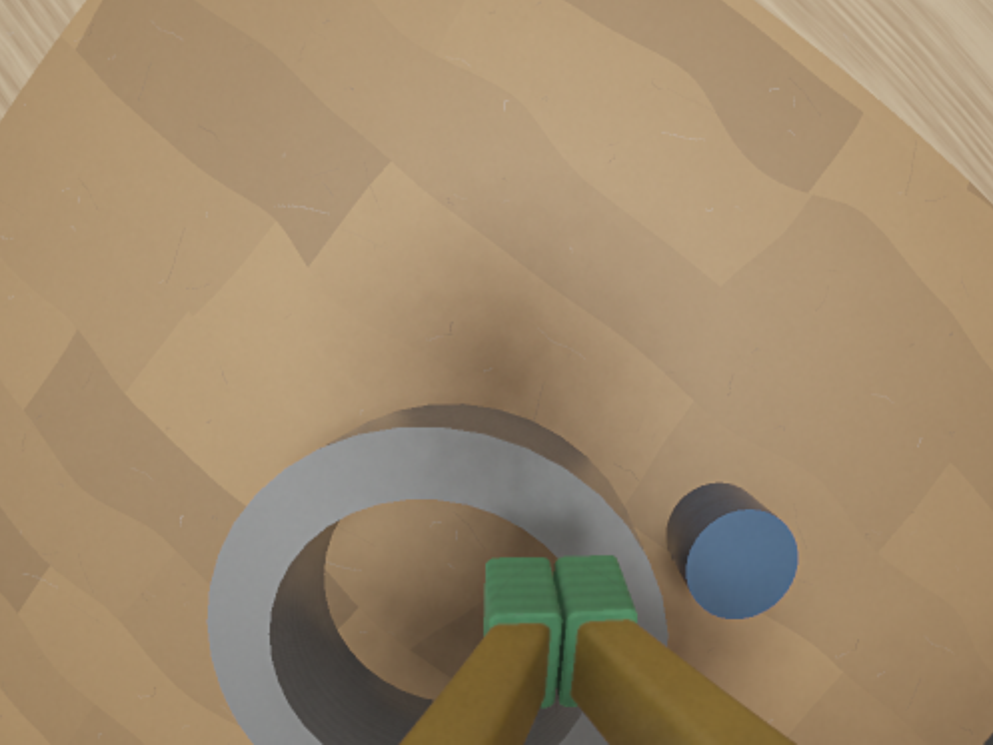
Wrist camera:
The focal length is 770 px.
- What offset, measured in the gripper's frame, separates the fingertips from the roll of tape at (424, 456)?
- Head 0.9 inches to the left, 0.3 inches up and 1.7 inches forward.
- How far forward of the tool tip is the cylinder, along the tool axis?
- Approximately 1.8 inches.
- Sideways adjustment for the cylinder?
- Around 2.0 inches to the right.
